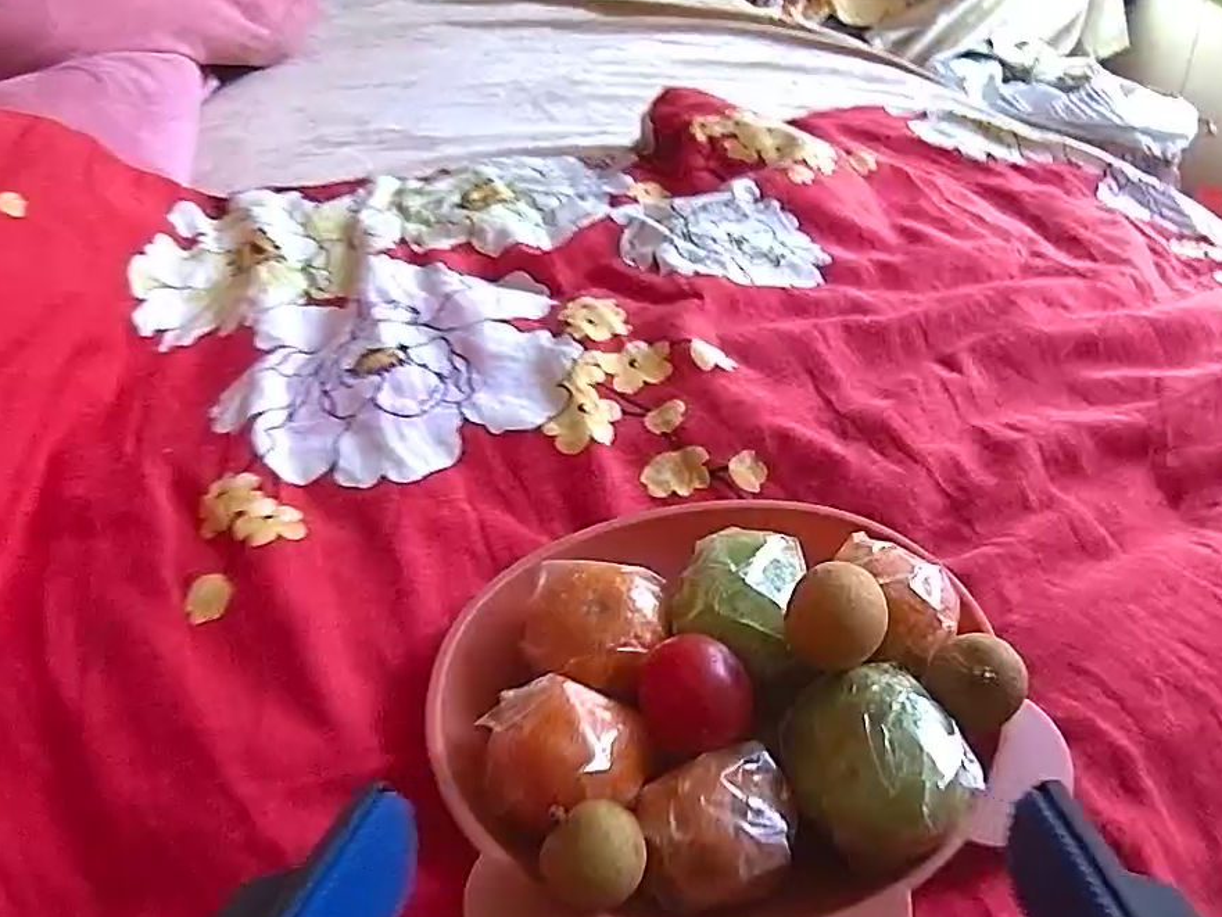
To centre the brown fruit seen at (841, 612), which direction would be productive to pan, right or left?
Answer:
Right.
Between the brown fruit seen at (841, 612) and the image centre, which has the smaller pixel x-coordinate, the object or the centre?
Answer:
The centre.
